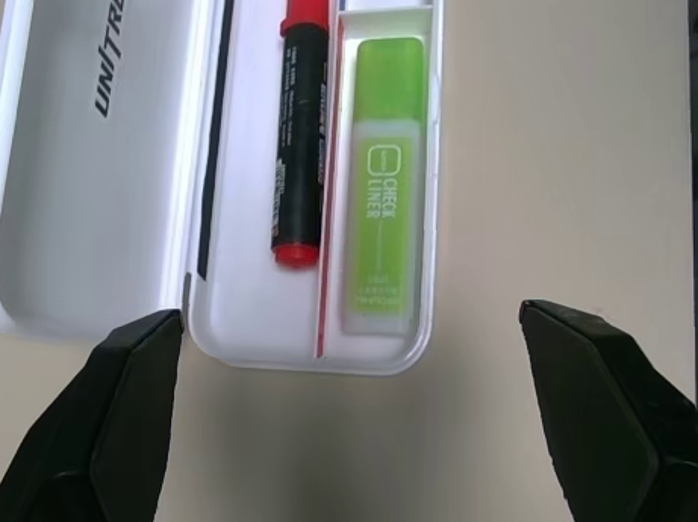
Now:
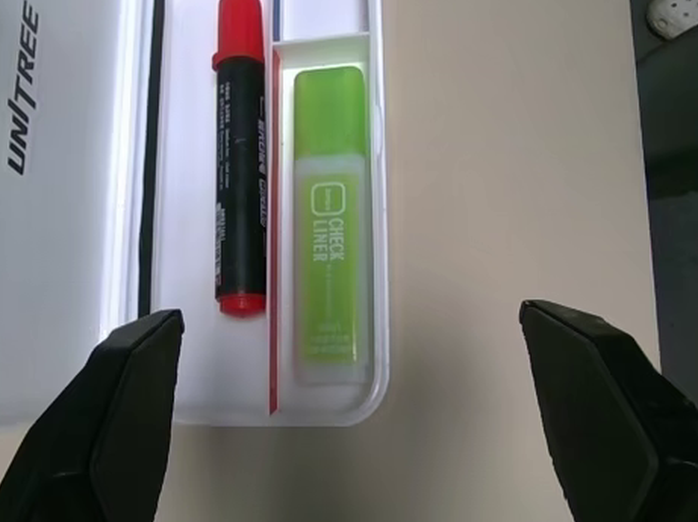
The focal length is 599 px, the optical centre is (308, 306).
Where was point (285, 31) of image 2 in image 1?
[350, 1]
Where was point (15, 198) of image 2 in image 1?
[100, 139]
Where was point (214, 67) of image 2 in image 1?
[281, 32]
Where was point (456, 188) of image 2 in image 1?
[506, 158]
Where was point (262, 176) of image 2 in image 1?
[322, 136]
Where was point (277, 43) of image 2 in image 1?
[343, 12]
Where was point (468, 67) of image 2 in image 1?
[524, 44]
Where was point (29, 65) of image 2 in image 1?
[117, 18]
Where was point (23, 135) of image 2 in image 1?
[109, 81]
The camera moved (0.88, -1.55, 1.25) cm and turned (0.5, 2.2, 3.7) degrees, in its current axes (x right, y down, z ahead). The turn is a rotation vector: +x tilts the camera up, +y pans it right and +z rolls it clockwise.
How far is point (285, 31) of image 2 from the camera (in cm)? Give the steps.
Match in image 1: (350, 1)
Lens distortion: small
Corrected for the turn = (350, 1) rotated by (-0.5, -2.2, -3.7) degrees = (307, 7)
Parallax in y = 7 − 31 = -24 px
Pixels from centre = 7 − 306 = -299 px
Depth = (focal length × move down − pixels from centre × move ahead) ÷ parallax = (599 × (-1.55) − (-299) × 1.25) ÷ (-24) = (-928.45 − (-373.75)) ÷ (-24) = -554.7 ÷ (-24) = 23.1 cm
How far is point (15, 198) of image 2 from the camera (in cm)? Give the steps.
Match in image 1: (100, 139)
Lens distortion: small
Corrected for the turn = (100, 139) rotated by (-0.5, -2.2, -3.7) degrees = (64, 157)
Parallax in x = 64 − 15 = 49 px
Pixels from centre = 64 − 308 = -244 px
Depth = (focal length × move right − pixels from centre × move ahead) ÷ parallax = (599 × 0.88 − (-244) × 1.25) ÷ 49 = (527.12 − (-305)) ÷ 49 = 832.12 ÷ 49 = 17.0 cm
